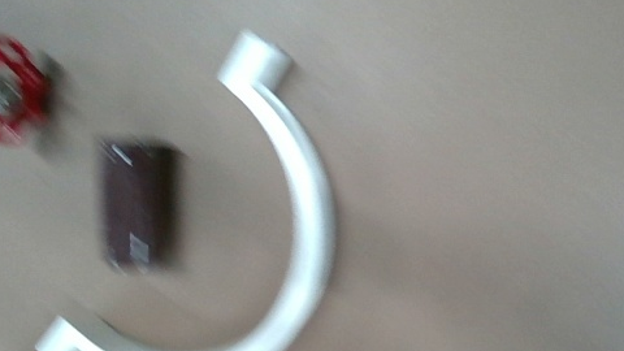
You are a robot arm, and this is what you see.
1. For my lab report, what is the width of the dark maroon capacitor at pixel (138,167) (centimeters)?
3 cm
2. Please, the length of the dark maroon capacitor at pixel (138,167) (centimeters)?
6 cm
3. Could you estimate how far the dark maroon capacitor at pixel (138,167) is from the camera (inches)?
9 in
